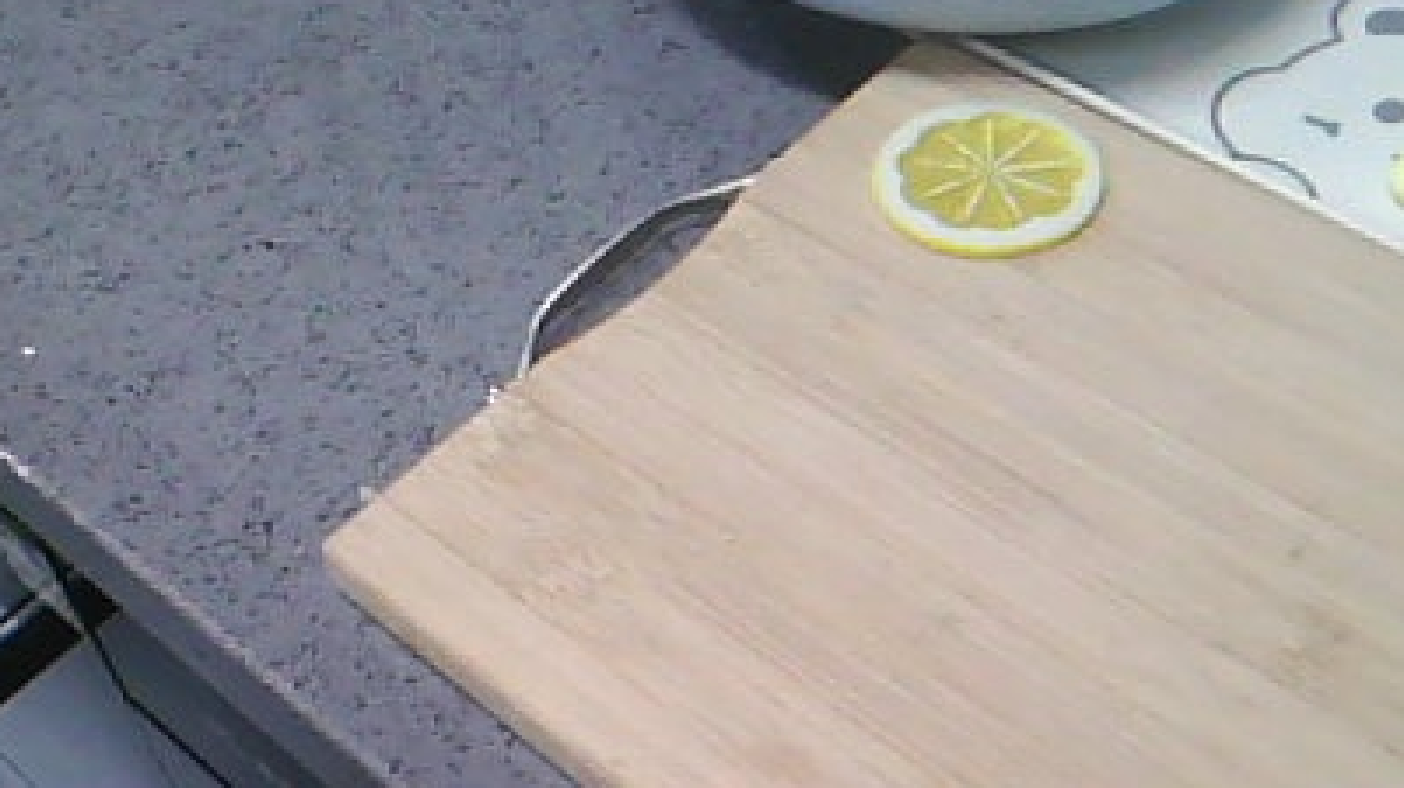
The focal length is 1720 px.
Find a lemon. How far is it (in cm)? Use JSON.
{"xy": [978, 176], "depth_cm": 45.3}
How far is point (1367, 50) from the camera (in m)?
0.49
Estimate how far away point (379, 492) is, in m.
0.41
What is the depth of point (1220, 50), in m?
0.50
